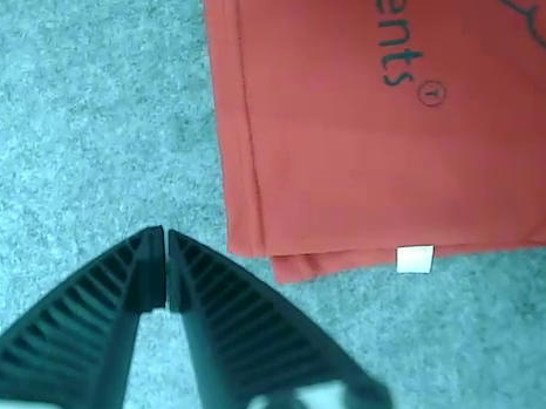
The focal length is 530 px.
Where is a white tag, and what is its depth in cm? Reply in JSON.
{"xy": [415, 260], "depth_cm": 22.7}
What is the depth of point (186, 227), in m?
0.273
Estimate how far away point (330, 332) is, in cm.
26.0
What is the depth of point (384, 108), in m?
0.214
